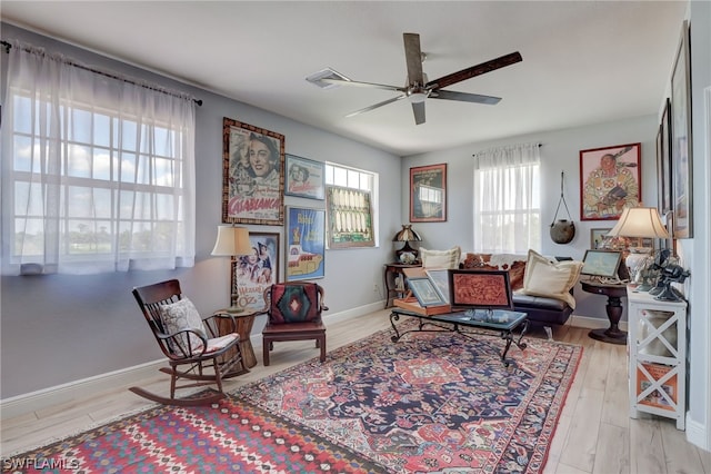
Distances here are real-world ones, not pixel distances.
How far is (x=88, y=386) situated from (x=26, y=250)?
1.18 m

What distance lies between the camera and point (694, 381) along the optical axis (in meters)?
1.98

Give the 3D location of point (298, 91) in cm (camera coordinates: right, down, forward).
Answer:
(-61, -153, 349)

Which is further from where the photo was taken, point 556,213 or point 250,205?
point 556,213

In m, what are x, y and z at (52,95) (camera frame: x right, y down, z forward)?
(-2.29, -1.07, 2.49)

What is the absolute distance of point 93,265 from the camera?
265cm

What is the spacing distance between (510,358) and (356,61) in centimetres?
318

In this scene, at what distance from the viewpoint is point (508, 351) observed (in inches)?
135

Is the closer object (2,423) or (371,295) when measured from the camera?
(2,423)

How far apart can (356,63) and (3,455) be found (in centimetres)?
362

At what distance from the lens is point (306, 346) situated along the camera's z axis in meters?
3.83

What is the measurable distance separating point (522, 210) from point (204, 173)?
4463mm

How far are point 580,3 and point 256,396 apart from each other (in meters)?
3.59

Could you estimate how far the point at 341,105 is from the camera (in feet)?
12.6

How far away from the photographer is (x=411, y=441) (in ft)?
6.61

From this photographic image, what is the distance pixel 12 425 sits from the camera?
2.26 metres

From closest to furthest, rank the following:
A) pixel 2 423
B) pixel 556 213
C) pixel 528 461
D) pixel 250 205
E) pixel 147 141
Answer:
pixel 528 461, pixel 2 423, pixel 147 141, pixel 250 205, pixel 556 213

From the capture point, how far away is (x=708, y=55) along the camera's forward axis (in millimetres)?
1912

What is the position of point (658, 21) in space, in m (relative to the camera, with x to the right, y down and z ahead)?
(2.15, -1.52, 2.34)

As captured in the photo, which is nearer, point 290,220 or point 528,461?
point 528,461

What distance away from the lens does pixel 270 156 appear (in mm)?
4070

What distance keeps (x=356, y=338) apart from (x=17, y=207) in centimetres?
329

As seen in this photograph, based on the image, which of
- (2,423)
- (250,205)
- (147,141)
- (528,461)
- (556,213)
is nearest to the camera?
(528,461)
